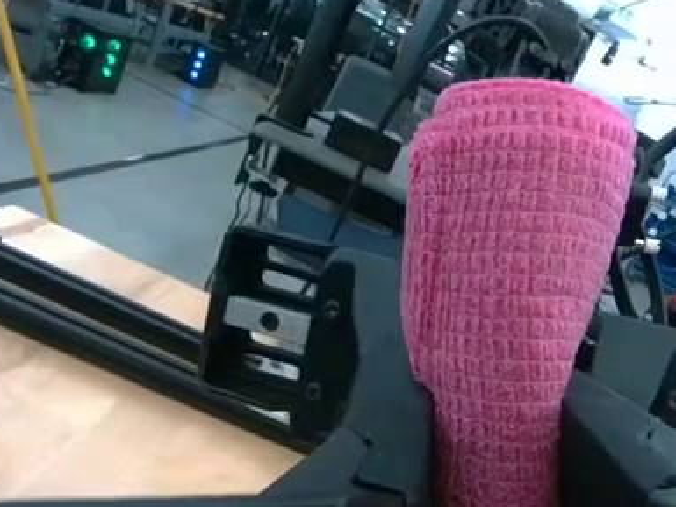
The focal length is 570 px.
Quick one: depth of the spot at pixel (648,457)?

5.9 centimetres.

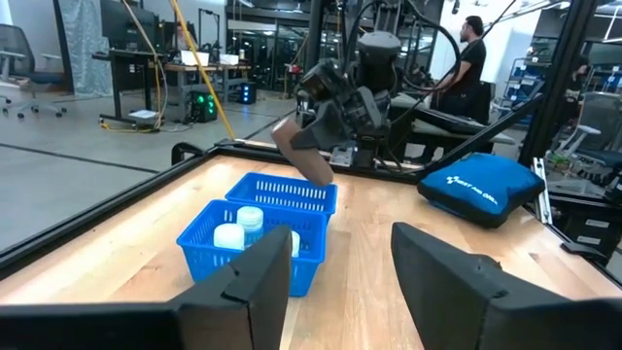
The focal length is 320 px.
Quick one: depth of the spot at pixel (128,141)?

347.6 centimetres.

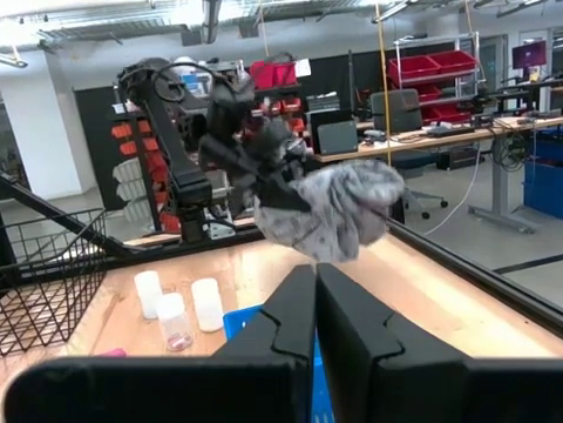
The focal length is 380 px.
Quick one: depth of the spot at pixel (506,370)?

3.5 centimetres.

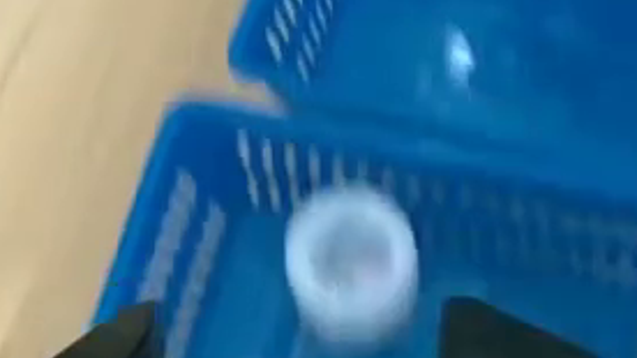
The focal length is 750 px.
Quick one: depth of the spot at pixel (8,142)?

26.4 centimetres.

